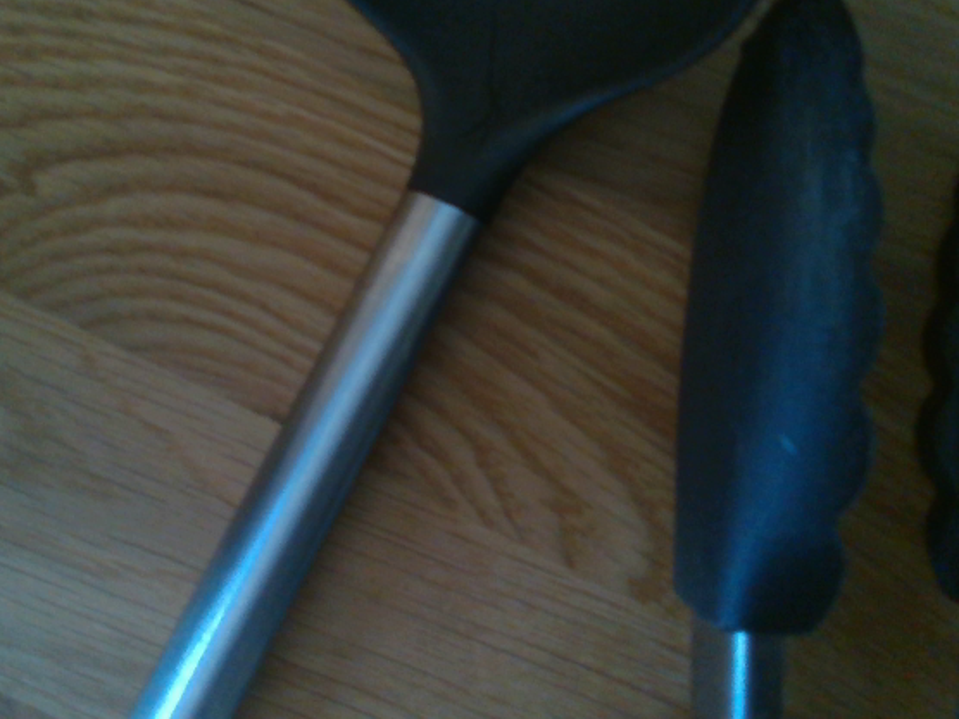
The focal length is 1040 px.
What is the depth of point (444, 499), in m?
0.152
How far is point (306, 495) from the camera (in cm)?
14.1
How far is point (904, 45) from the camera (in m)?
0.157
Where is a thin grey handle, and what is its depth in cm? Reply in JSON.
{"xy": [256, 573], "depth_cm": 14.0}
